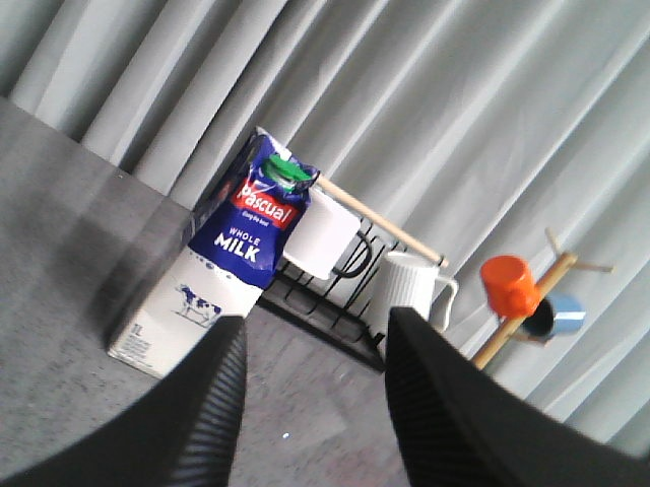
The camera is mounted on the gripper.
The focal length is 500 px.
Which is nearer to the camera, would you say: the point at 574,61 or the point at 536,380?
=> The point at 574,61.
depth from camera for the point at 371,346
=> 29.0 inches.
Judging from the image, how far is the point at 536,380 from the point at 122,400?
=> 34.8 inches.
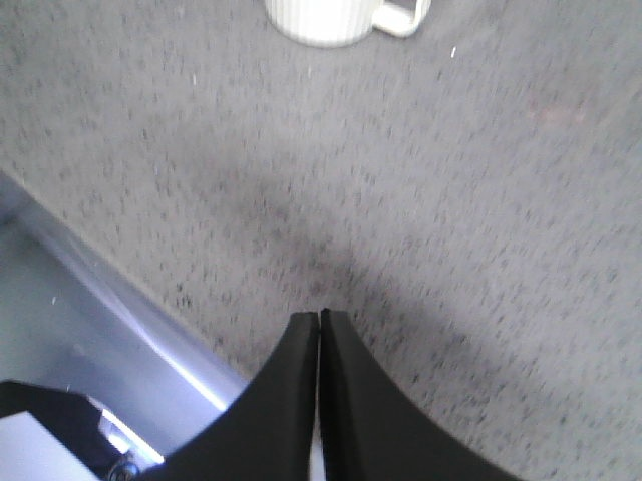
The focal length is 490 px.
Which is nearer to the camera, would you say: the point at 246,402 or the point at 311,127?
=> The point at 246,402.
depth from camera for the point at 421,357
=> 8.8 inches.
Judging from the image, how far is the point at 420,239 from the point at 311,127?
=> 3.5 inches.
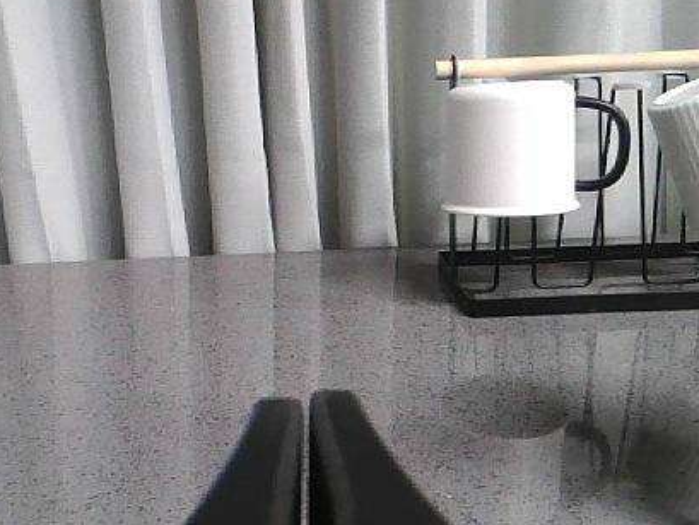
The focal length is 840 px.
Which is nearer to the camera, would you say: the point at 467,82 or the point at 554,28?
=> The point at 467,82.
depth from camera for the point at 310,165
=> 30.0 inches.
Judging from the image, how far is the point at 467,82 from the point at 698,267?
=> 9.8 inches.
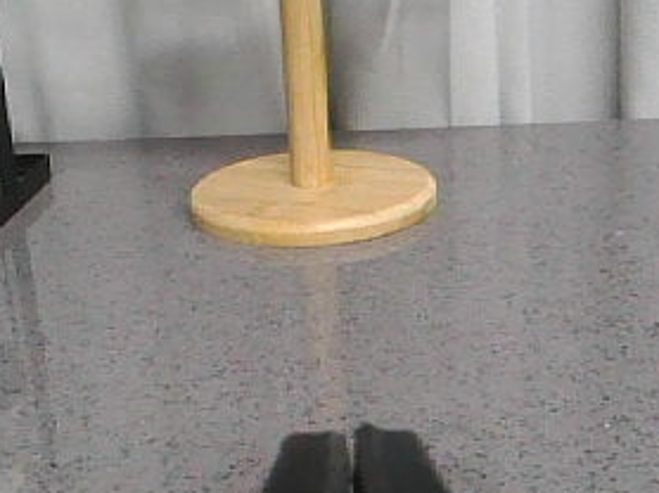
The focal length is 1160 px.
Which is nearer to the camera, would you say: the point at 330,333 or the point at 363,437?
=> The point at 363,437.
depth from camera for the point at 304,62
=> 24.2 inches.
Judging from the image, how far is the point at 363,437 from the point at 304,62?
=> 20.4 inches.
